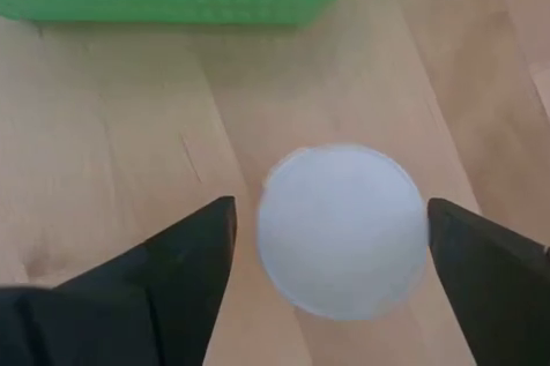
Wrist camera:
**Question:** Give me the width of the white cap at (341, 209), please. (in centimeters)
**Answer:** 4.3cm.

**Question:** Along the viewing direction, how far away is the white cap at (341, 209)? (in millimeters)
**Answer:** 94mm.

